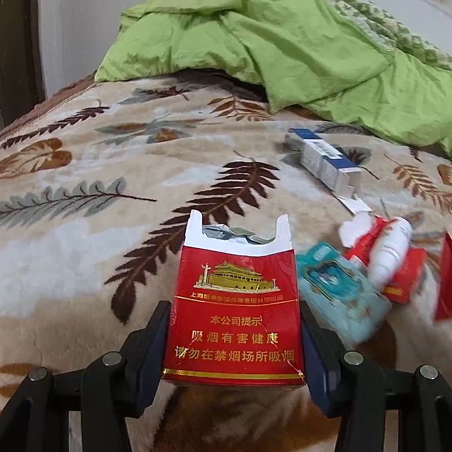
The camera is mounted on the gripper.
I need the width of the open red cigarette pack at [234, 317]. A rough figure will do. My estimate is 5 centimeters.
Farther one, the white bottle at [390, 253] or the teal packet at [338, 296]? I'd go with the white bottle.
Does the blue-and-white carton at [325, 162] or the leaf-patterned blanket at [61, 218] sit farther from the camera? The blue-and-white carton is farther.
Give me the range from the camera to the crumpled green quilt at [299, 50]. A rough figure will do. Somewhere near 40 centimeters.
